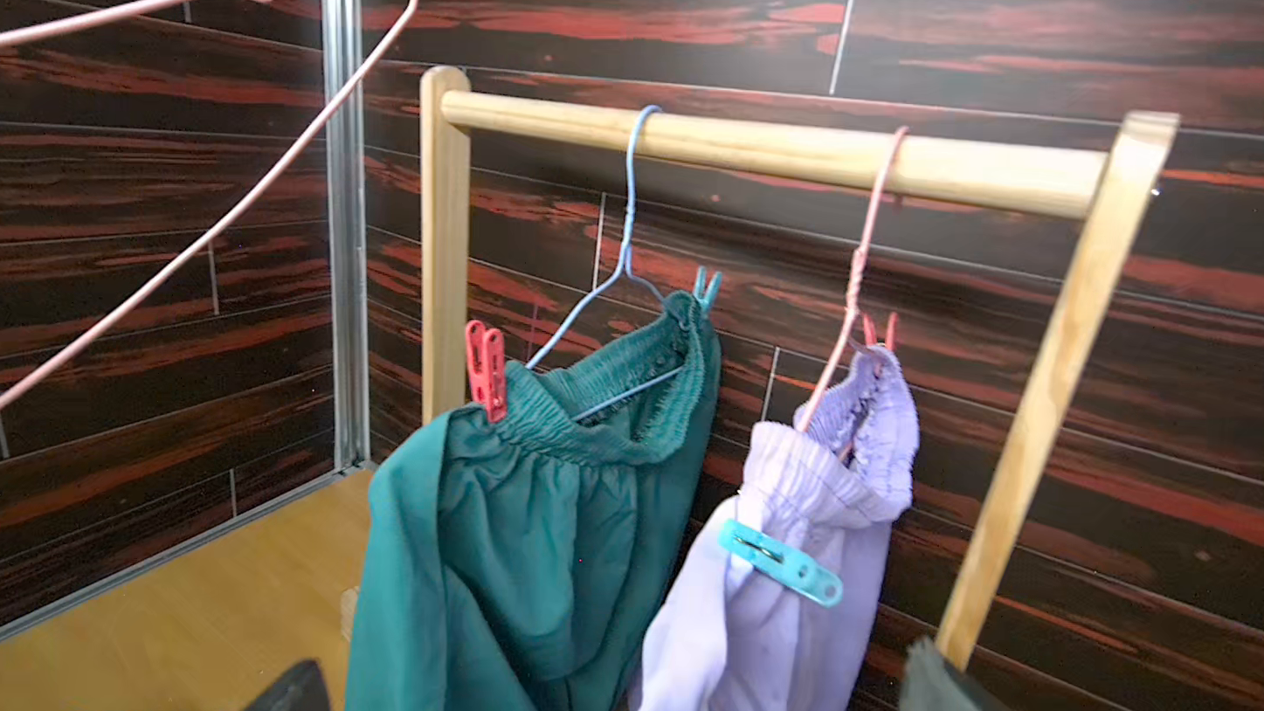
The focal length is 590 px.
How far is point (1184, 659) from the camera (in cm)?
48.0
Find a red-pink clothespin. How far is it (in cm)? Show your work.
Position in the image: (483, 342)
Edges: (483, 322), (489, 422)
Apparent size = √((489 - 483)² + (422 - 322)²) = 100 px
Real size ≈ 5.6 cm
Distance from the camera = focal length × real size / apparent size = 590 × 5.6 / 100 = 33.0 cm
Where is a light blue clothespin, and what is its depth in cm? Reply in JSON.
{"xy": [780, 561], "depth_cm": 23.8}
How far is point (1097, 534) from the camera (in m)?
0.493
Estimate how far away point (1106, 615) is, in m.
0.504
